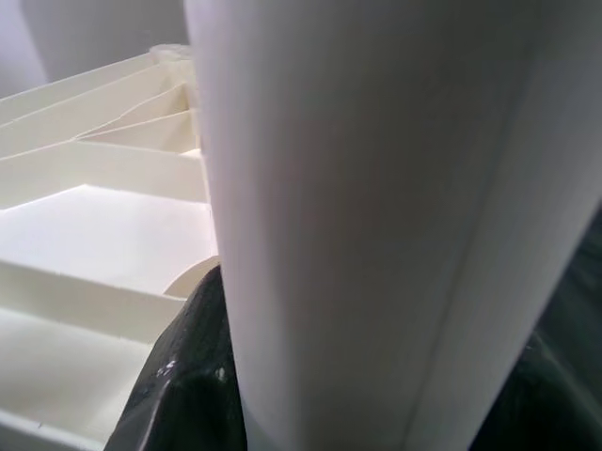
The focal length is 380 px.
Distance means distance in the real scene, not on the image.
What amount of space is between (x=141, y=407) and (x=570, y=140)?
0.224 ft

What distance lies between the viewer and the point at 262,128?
0.047m

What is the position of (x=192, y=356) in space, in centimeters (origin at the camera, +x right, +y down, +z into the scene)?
(-1.7, 2.1, 5.8)

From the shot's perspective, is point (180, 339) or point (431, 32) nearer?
point (431, 32)

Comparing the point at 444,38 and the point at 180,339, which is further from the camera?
the point at 180,339

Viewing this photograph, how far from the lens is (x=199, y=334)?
0.199 feet

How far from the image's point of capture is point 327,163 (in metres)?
0.046

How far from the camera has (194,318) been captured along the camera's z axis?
2.47 inches

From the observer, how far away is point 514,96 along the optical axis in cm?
4.2

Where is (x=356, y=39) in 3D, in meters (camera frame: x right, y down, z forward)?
(0.006, -0.020, 0.041)

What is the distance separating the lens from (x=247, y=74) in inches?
1.81

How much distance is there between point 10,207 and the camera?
23.1cm

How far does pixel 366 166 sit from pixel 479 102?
14 millimetres

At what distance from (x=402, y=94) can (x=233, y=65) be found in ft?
0.069

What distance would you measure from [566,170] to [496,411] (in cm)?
4.0

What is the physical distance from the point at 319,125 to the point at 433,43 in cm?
1.5

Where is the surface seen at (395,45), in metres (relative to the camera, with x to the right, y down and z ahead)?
(0.010, -0.019, 0.041)

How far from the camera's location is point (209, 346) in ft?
0.196

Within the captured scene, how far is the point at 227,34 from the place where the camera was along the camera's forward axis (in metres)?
0.045
